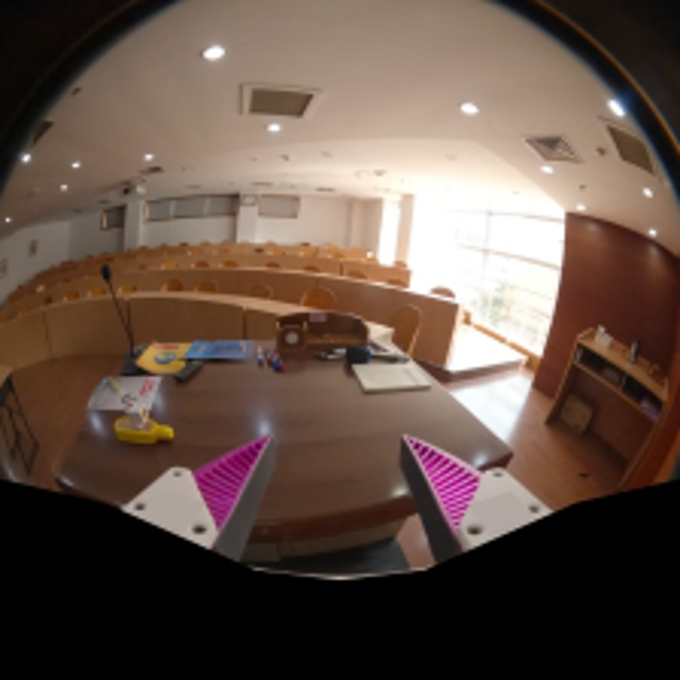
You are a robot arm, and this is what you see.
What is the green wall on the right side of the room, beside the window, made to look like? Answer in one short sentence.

That wall isn't green; it is reddish-brown and looks like wood panelling.

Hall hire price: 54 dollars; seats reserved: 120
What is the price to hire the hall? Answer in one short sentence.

Hiring the hall costs 54 dollars.

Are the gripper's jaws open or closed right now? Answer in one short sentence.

The gripper is open.

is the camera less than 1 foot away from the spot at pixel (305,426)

no

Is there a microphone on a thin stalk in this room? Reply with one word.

Yes

